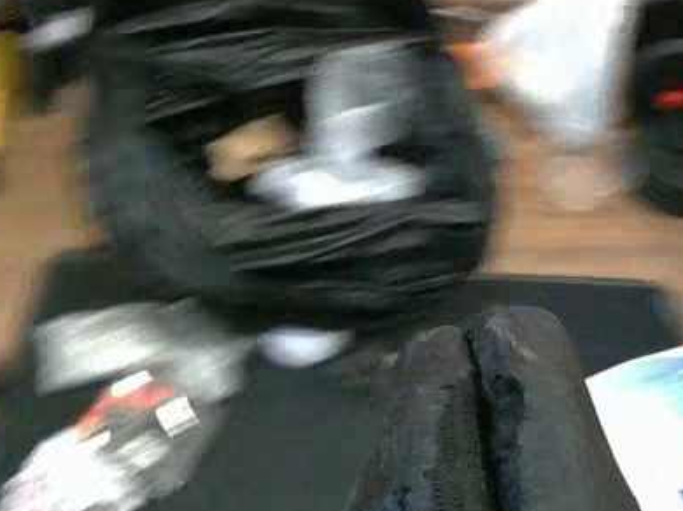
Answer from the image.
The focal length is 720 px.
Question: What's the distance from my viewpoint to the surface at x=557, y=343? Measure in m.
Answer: Depth: 0.078 meters.

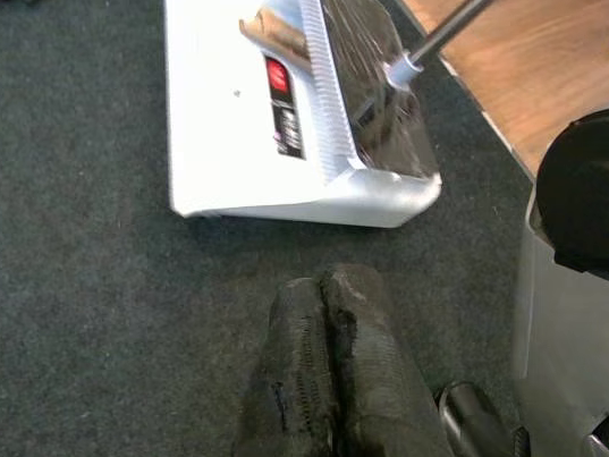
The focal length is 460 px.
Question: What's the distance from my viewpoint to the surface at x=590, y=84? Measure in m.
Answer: Depth: 0.744 meters.

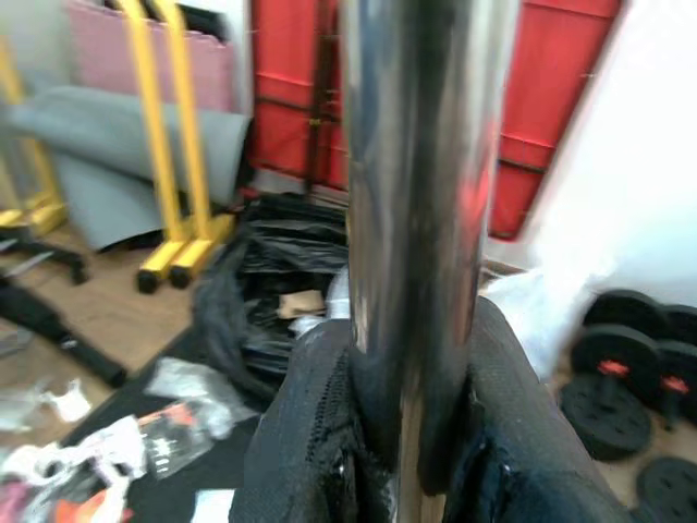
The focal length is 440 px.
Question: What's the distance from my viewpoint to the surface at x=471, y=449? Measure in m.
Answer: Depth: 0.064 meters.

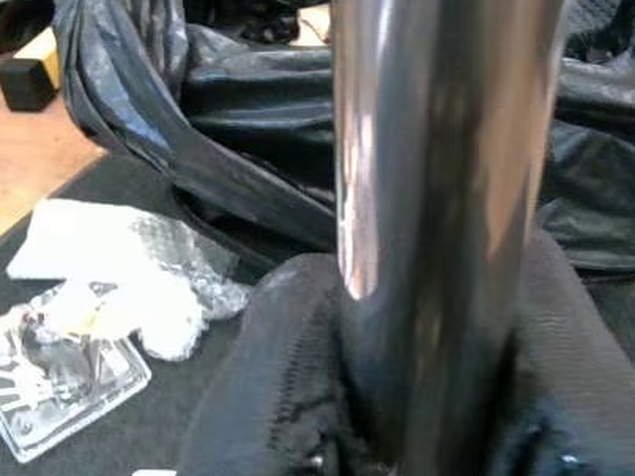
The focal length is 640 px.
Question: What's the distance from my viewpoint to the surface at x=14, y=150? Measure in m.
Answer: Depth: 0.782 meters.

